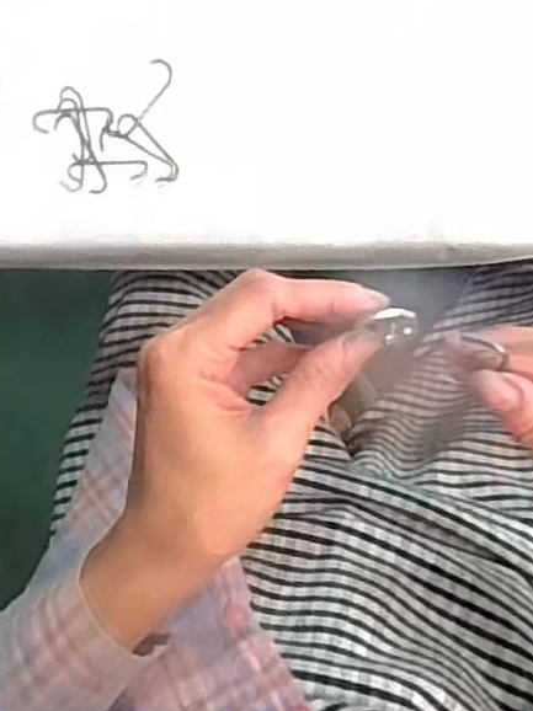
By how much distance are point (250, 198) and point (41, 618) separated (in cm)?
20.5

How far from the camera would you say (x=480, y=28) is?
1.206 ft

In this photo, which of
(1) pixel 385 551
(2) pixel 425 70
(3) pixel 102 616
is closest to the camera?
(3) pixel 102 616

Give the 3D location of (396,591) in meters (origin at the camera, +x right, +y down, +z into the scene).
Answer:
(0.061, 0.111, 0.407)

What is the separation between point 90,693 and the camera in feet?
1.018

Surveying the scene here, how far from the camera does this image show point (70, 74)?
0.376 m

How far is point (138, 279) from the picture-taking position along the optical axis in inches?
20.45

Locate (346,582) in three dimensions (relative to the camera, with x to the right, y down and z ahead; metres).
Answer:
(0.036, 0.106, 0.400)

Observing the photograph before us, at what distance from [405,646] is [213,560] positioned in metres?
0.134

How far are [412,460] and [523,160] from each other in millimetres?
211

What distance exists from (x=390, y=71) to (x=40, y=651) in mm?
289

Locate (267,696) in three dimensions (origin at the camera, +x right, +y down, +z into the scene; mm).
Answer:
(-1, 137, 346)

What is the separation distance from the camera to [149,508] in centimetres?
28.5

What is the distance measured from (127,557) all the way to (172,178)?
0.182 m

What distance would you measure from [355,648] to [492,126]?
0.798 ft

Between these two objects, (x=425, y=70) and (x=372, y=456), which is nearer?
(x=425, y=70)

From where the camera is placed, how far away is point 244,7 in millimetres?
370

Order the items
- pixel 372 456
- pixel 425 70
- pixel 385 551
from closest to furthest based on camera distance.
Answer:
pixel 425 70
pixel 385 551
pixel 372 456

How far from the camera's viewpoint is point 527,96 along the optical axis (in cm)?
37.1

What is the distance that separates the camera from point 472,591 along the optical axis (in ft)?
1.352

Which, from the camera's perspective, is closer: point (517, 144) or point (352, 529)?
point (517, 144)

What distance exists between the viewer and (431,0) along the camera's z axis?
1.201ft

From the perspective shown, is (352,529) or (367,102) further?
(352,529)
